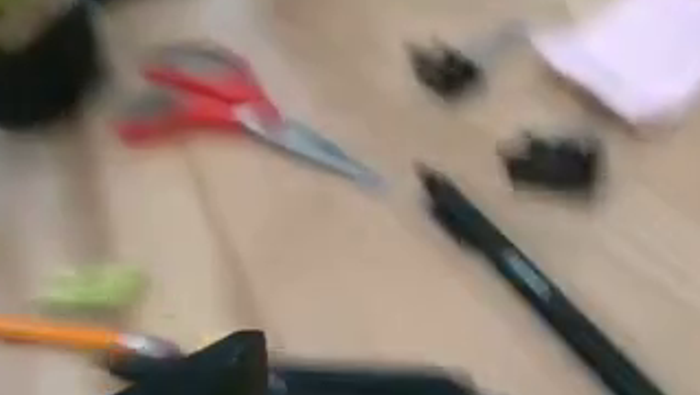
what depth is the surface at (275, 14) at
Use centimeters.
44.0 cm
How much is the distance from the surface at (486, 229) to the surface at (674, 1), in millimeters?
148 mm
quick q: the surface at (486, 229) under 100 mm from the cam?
Nope
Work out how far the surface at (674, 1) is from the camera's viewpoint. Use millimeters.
303 mm
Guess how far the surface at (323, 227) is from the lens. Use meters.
0.289 m
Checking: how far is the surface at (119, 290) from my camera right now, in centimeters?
29.9 cm
